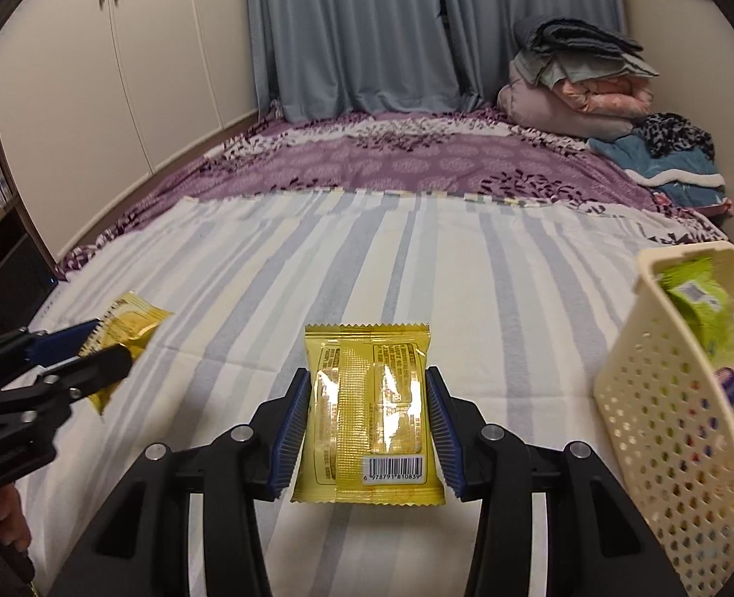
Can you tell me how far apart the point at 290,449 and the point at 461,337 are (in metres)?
0.171

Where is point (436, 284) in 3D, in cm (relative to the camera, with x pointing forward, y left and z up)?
(27.4, -6.4, 1.3)

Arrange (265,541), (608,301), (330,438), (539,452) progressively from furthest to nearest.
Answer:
1. (608,301)
2. (265,541)
3. (330,438)
4. (539,452)

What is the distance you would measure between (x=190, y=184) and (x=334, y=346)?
99.5 cm

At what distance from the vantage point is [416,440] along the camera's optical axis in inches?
3.80

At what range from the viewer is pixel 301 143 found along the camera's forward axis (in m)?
0.958

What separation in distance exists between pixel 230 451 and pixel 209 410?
0.533 ft

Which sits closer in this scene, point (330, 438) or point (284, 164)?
point (330, 438)

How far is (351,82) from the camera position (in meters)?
1.137

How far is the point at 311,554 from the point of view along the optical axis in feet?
0.397

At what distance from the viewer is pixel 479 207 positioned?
0.521 metres

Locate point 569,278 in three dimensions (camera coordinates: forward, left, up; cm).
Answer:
(25.8, -20.5, 2.0)

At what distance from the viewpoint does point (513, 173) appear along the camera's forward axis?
647 mm

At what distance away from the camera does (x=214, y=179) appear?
833 mm

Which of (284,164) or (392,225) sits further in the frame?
(284,164)

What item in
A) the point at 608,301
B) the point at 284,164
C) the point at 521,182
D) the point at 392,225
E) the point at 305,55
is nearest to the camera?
the point at 608,301

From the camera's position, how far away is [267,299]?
0.285m

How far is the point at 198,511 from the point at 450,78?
1.464m

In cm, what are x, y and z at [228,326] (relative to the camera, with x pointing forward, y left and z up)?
(26.2, 13.0, -2.6)

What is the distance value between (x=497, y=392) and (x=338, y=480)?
13.4 cm

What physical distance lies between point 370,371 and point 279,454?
0.167ft

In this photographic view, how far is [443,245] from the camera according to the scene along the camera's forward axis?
0.326 metres

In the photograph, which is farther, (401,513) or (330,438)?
(401,513)
